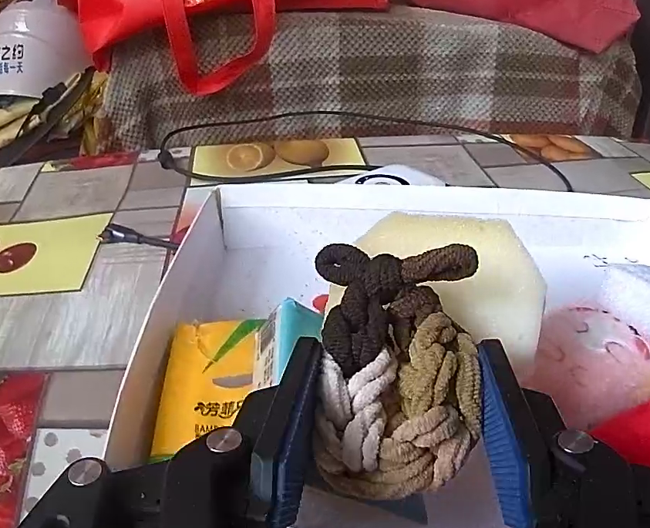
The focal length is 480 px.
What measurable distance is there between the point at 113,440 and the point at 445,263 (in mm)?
109

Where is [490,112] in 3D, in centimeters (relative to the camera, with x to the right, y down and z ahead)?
(20.3, -19.0, 54.5)

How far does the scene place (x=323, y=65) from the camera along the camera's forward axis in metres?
0.519

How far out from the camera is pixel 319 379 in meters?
0.104

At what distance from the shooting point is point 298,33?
49.6 cm

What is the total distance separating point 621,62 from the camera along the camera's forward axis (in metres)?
0.503

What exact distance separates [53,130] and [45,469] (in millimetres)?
523

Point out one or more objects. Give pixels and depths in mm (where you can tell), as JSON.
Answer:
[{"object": "white box", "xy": [147, 344], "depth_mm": 166}, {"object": "black cable", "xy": [325, 113]}, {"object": "brown rope knot", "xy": [394, 383]}, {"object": "fruit-patterned tablecloth", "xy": [16, 275], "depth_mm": 267}]

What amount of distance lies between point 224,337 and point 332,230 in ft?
0.364

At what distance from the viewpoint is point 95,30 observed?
1.492ft

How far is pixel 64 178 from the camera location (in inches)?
15.25

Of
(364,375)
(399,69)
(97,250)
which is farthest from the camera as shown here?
(399,69)

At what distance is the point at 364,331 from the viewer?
0.110 metres

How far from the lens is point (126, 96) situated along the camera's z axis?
0.513 meters

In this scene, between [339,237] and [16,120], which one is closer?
[339,237]

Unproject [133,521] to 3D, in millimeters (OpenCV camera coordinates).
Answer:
(-35, 44, 69)

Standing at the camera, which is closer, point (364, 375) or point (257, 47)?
point (364, 375)

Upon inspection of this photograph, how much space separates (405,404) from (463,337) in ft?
0.075
